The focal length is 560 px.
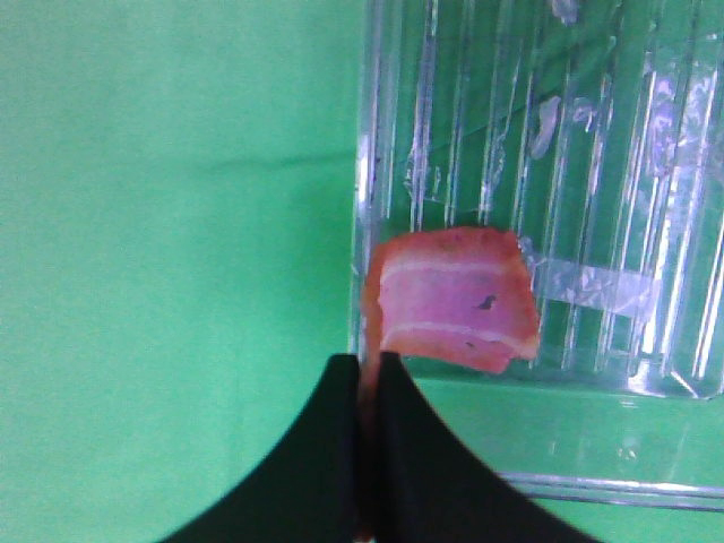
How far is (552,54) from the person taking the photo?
0.171 m

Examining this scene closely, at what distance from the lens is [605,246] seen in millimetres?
183

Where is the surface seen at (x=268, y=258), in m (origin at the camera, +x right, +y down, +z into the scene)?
(-0.032, 0.004, 0.193)

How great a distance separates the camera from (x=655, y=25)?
0.550 ft

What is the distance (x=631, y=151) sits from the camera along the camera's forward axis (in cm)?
17.6

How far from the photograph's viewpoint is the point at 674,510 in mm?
207

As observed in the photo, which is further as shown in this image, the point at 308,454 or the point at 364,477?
the point at 364,477

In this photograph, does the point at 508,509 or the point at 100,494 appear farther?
the point at 100,494

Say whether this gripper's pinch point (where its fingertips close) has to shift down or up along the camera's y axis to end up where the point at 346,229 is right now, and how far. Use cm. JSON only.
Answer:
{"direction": "up", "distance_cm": 3.8}

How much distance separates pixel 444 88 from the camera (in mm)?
175

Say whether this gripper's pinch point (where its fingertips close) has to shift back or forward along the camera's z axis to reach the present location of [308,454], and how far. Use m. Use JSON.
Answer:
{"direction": "back", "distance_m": 0.042}

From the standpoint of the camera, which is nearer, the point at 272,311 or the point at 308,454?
the point at 308,454

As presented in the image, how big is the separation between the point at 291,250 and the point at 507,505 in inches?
5.32

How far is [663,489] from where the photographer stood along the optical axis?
0.155 meters

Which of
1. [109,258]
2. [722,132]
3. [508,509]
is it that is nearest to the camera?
[508,509]

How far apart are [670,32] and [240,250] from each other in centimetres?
15.1

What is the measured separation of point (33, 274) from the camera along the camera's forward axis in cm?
19.9

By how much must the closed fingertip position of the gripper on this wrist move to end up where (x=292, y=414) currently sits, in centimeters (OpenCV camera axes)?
(-2.5, 3.0, 8.6)

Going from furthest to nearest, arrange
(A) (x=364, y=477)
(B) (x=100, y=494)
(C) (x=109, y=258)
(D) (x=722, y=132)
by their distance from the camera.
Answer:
1. (B) (x=100, y=494)
2. (C) (x=109, y=258)
3. (D) (x=722, y=132)
4. (A) (x=364, y=477)

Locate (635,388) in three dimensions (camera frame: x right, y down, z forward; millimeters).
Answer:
(95, 49, 195)

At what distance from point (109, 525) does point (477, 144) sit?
0.666 ft

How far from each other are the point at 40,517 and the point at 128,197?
0.138 m

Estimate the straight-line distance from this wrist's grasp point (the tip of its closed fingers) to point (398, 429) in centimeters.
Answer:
3.6

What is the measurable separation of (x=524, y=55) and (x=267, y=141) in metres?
0.085

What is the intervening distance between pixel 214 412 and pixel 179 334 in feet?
0.107

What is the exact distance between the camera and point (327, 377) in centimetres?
10.4

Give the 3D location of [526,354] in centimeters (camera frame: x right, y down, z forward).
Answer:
(5.6, 3.6, 18.7)
